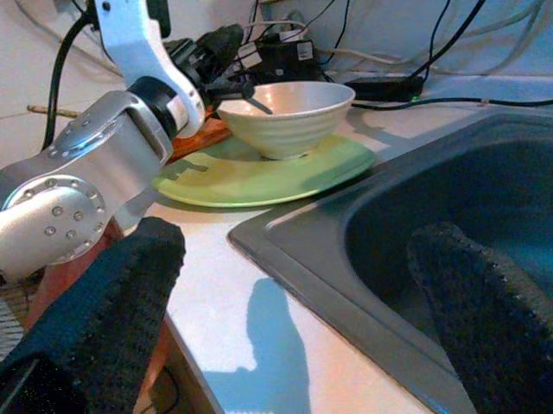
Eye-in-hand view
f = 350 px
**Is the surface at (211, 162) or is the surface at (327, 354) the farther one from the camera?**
surface at (211, 162)

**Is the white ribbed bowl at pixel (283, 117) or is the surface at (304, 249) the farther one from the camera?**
white ribbed bowl at pixel (283, 117)

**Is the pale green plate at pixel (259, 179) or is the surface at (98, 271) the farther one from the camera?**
pale green plate at pixel (259, 179)

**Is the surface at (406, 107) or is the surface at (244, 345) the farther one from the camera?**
surface at (406, 107)

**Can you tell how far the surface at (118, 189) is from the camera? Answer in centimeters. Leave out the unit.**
23.1

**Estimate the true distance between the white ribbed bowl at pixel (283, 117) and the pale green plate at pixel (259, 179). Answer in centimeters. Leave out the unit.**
6.9

